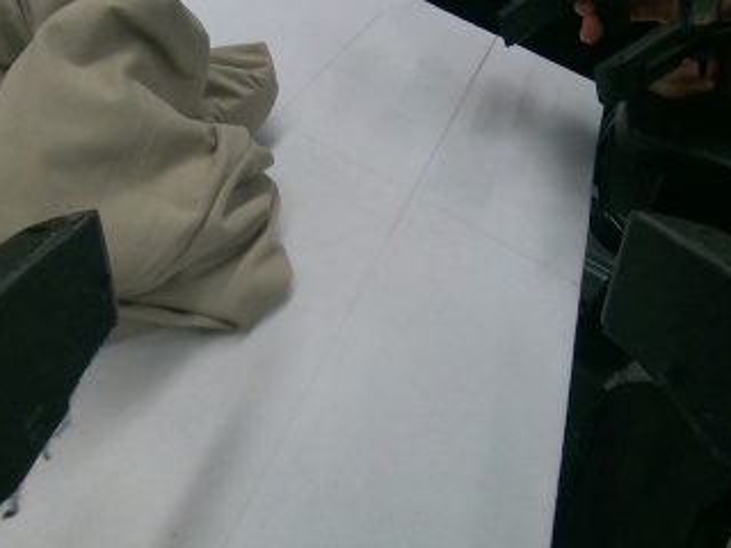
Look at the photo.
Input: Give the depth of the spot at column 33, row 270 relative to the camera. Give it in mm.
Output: 62 millimetres
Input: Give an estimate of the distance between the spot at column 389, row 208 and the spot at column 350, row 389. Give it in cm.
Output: 11.1 centimetres
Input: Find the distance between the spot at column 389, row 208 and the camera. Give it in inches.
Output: 10.8 inches
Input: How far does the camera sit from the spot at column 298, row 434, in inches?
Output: 7.3 inches
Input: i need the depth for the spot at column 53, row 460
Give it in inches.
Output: 6.0 inches
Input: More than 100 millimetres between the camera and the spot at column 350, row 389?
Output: Yes
